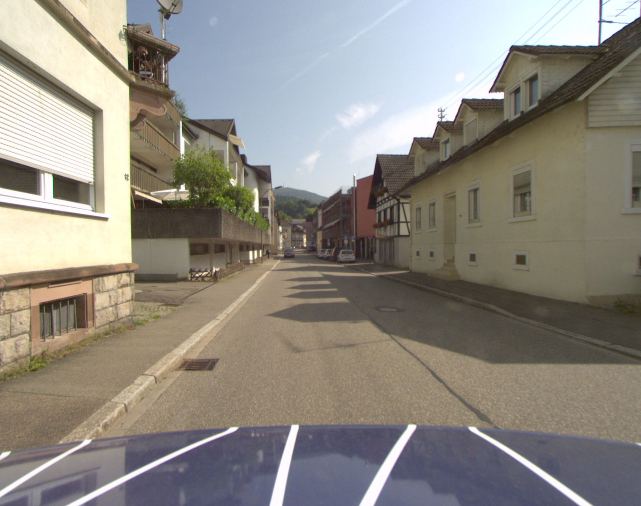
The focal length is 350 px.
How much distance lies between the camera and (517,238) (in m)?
11.7

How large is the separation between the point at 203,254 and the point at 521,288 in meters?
14.6

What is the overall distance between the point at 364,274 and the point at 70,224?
2015 centimetres

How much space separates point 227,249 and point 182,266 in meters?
10.00

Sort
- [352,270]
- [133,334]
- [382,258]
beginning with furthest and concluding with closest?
[382,258]
[352,270]
[133,334]

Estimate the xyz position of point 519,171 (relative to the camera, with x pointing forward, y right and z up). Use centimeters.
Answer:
(1153, 624, 258)

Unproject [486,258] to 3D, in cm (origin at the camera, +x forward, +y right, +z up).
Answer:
(1344, 611, -21)

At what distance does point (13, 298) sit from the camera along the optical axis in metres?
3.57

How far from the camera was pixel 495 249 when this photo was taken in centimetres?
1284

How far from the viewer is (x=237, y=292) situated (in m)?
13.0

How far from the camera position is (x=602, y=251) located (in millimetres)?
8978

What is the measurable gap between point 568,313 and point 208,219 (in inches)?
503

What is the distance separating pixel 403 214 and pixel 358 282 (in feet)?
33.8

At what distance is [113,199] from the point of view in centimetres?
579

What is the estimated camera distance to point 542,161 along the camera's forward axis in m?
10.5

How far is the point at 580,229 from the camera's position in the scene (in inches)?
362

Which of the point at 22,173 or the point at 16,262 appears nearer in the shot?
the point at 16,262

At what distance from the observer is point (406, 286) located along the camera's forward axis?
15.9 meters

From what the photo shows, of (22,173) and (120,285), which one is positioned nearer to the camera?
(22,173)

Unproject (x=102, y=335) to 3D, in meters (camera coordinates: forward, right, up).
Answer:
(5.35, -3.57, -1.34)

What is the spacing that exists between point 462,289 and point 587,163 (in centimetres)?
605

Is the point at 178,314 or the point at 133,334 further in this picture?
the point at 178,314

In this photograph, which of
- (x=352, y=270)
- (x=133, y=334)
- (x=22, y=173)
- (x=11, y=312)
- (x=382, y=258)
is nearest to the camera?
(x=11, y=312)
